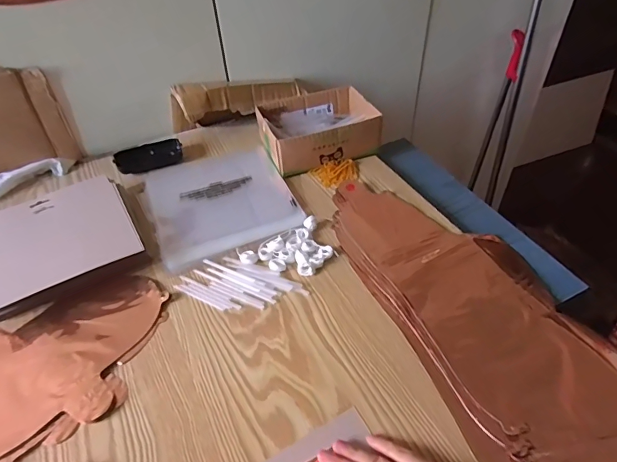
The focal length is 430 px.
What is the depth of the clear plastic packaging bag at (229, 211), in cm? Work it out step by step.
Edge pixels: (157, 239), (289, 188)
Real span: about 22.0 cm
Span in the image = sqrt((289 - 157)^2 + (239 - 188)^2) = 142 px
Depth = focal length * real span / span in the image = 430 * 22.0 / 142 = 66.6 cm
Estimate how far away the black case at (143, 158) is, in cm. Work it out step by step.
Edge pixels: (116, 166), (182, 148)
Real span: about 11.6 cm
Span in the image = sqrt((182 - 116)^2 + (166 - 148)^2) = 68 px
Depth = focal length * real span / span in the image = 430 * 11.6 / 68 = 73.4 cm
